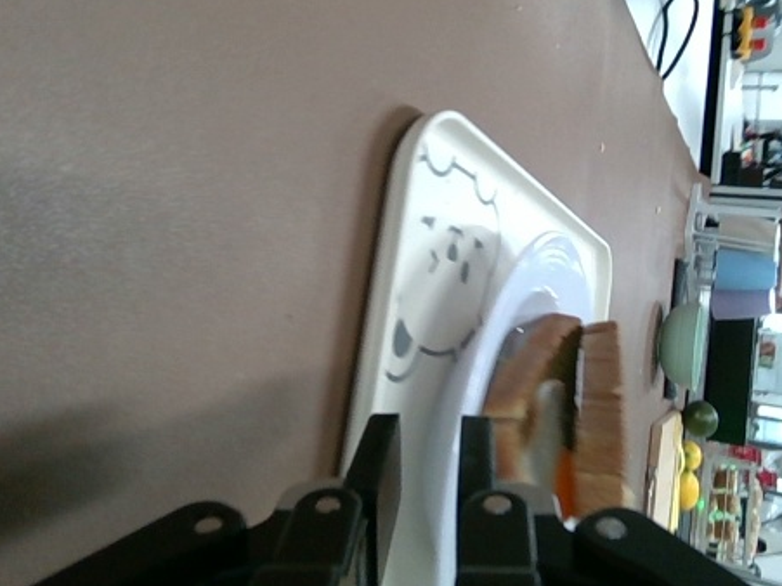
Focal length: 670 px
> State the lateral offset of the tray @ column 465, row 208 with respect to the gripper tips.
right: 0.6 centimetres
> Gripper needs to go left or right to reach the plate @ column 547, row 281?
right
> Tell me the along-axis distance from the gripper's tips to the plate @ column 547, row 281.
about 22.2 centimetres
> How far should I advance the hand so its fingertips are level with the tray @ column 465, row 208?
about 16.2 centimetres
> I'd like to know the vertical offset, gripper frame, from my fingers' line to the tray @ column 465, row 208.
up: 5.6 centimetres
